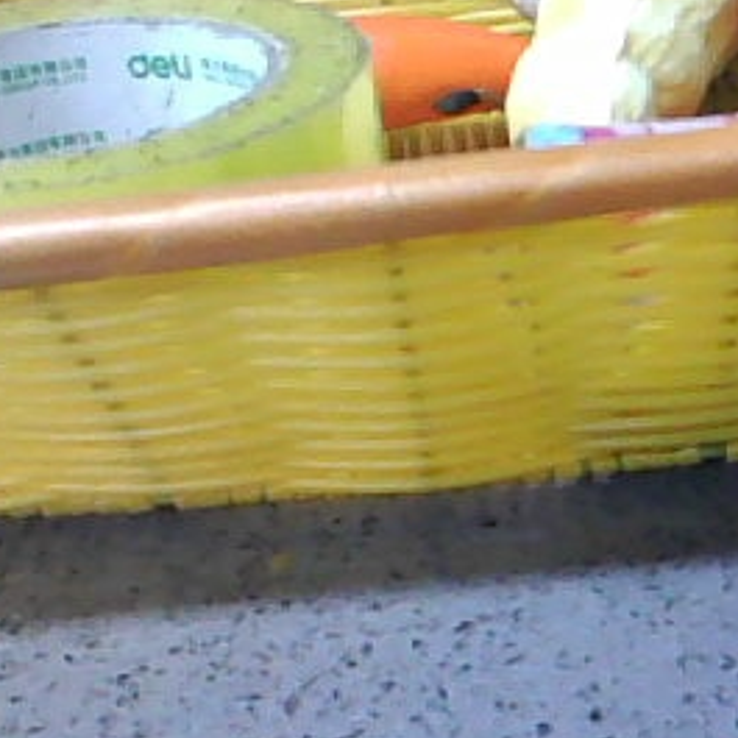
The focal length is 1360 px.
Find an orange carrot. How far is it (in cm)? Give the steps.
Pixel: (438, 65)
Edge pixels: (441, 18), (441, 118)
Size in the image = 118 − 18 = 100 px
Physical size ≈ 2.4 cm
Depth = focal length × physical size ÷ size in the image = 1360 × 2.4 ÷ 100 = 32.6 cm
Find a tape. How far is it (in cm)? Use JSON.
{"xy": [79, 98], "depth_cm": 28.2}
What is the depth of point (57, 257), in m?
0.17
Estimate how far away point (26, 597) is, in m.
0.22
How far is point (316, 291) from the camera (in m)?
0.17
